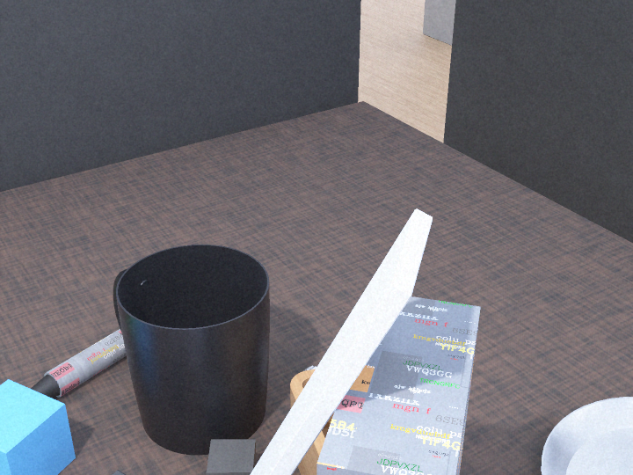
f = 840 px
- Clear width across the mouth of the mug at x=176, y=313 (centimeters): 8.8
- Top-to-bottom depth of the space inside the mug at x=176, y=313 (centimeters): 9.5
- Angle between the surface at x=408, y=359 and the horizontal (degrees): 0
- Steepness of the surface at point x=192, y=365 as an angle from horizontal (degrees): 89
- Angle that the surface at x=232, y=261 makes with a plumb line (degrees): 0
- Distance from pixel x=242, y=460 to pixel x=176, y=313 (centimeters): 12.2
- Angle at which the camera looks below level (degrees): 31
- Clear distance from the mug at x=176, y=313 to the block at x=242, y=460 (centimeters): 1.2
